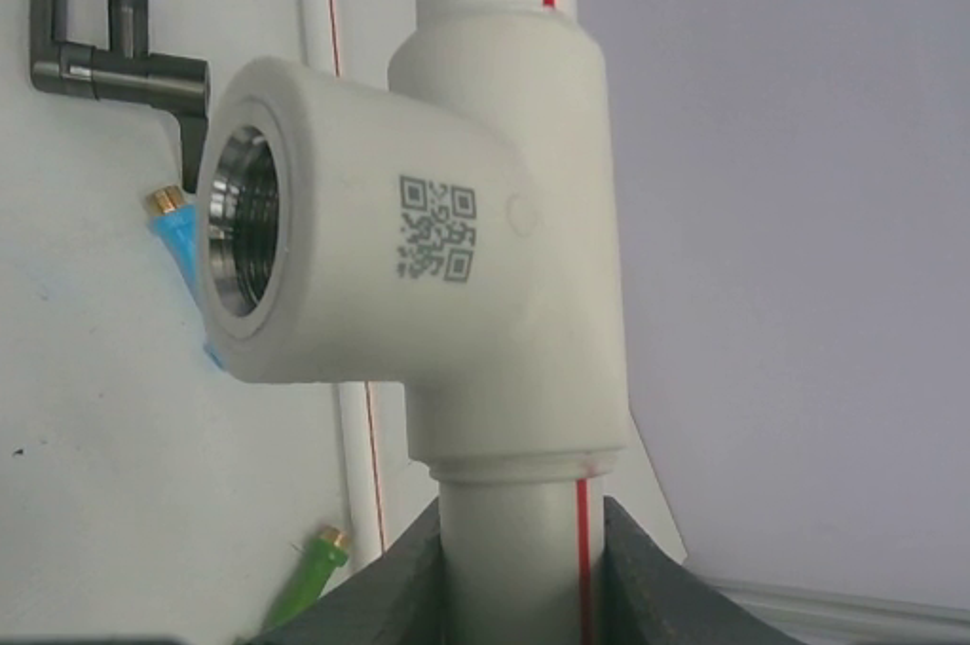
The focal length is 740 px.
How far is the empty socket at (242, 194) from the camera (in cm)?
8.8
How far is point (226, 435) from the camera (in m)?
0.462
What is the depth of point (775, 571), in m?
0.739
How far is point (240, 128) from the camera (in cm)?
8.8
